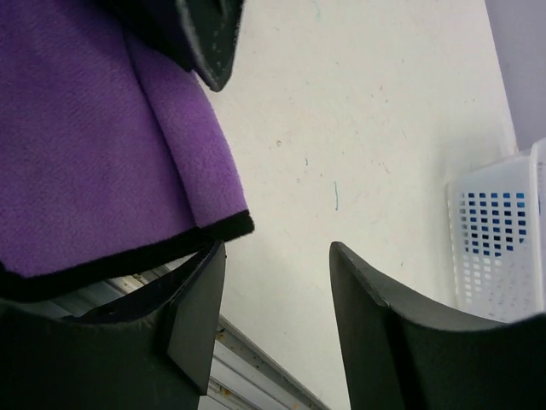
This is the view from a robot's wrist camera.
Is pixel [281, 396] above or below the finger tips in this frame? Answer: below
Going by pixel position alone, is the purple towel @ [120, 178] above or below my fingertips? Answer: above
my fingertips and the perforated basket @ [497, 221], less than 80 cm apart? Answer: yes
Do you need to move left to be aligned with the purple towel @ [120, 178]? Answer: yes
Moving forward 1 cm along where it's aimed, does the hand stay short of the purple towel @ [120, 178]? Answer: yes
